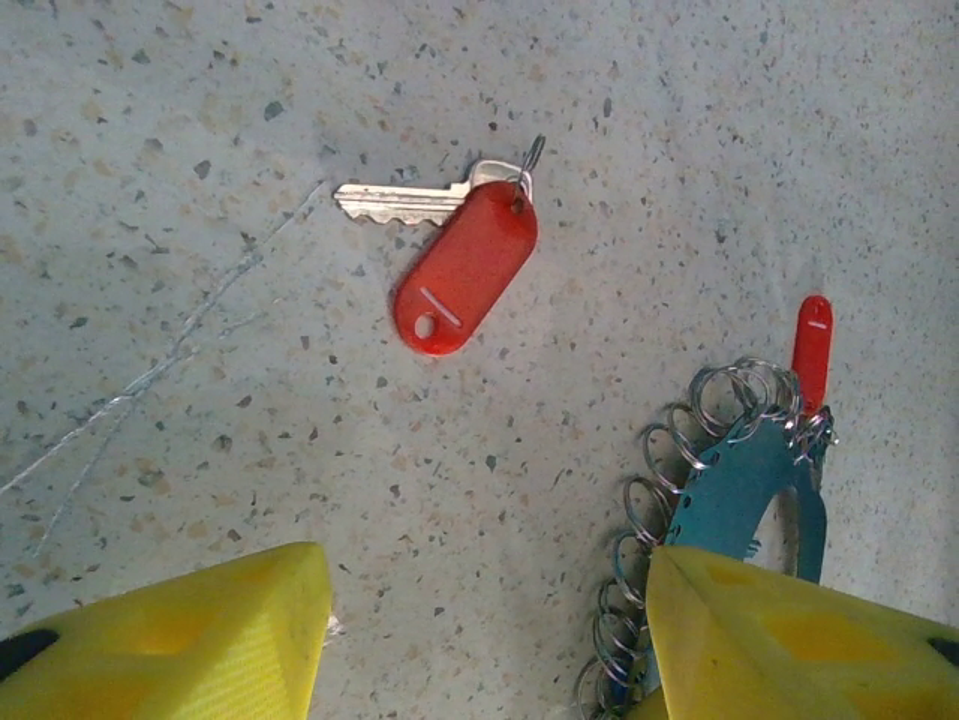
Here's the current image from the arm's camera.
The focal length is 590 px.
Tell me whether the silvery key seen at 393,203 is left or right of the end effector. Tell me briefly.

My answer: left.

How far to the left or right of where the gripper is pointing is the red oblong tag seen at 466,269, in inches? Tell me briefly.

0.2 inches to the left to line up with the red oblong tag seen at 466,269.

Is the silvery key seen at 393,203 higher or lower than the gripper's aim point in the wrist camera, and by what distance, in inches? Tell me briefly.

Jog 1.7 inches up.

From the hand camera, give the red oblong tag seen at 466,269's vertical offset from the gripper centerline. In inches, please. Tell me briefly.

A correction of 1.1 inches up.

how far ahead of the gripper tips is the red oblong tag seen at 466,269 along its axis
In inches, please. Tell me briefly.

About 2.7 inches, forward only.

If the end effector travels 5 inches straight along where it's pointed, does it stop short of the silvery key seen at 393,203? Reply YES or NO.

NO

